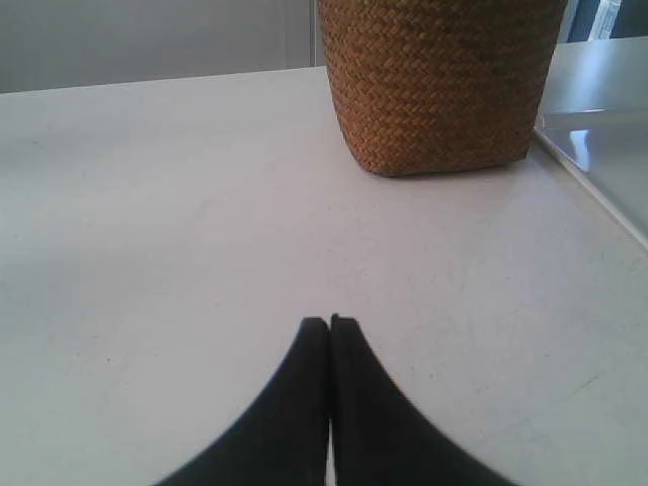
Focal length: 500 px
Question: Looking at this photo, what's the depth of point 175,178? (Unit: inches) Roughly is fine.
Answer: 19 in

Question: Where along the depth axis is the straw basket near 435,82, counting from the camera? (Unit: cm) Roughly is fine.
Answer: 40 cm

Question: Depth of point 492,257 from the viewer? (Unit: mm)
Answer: 379 mm

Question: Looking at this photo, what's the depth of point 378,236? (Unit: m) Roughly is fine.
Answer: 0.40 m

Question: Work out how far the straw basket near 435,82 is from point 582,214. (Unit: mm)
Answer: 169 mm

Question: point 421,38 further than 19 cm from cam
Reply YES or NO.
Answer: YES

